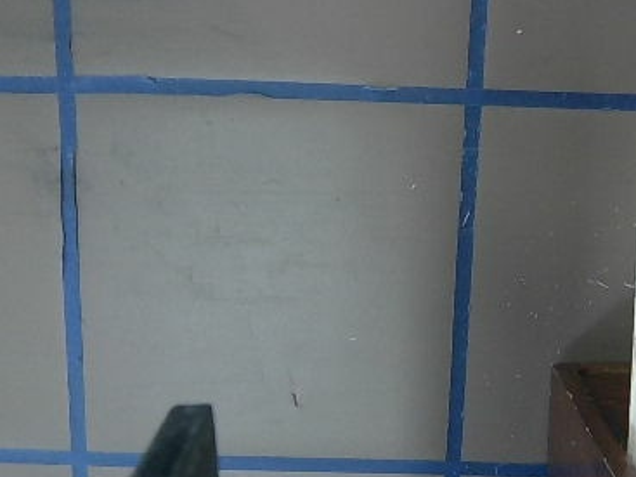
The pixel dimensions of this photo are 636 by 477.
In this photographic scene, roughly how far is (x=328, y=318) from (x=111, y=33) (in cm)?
21.1

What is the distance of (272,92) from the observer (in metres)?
0.478

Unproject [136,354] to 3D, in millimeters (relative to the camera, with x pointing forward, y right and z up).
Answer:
(520, -112, -72)

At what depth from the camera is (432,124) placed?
18.65 inches

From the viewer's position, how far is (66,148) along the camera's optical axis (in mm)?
496

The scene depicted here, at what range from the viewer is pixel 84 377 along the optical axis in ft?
1.726

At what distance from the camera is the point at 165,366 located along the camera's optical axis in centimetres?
52.0

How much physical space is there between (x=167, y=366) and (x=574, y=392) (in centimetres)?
24.8

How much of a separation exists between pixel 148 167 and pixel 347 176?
0.389ft

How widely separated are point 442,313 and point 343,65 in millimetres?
162

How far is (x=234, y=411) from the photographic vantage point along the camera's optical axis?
52.2 centimetres

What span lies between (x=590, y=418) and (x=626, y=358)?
0.289 ft

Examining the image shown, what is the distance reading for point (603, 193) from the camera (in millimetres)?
473

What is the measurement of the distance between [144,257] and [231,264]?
53mm

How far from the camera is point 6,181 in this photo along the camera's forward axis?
1.652 ft

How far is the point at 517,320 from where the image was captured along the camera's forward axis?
49.4 centimetres

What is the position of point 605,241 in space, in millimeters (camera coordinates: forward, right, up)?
(479, 175, -2)

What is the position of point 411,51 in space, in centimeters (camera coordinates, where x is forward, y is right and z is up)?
(46.6, 5.4, 10.9)

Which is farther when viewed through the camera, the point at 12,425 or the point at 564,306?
the point at 12,425

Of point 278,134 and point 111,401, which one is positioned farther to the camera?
point 111,401

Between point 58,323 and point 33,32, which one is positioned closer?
point 33,32
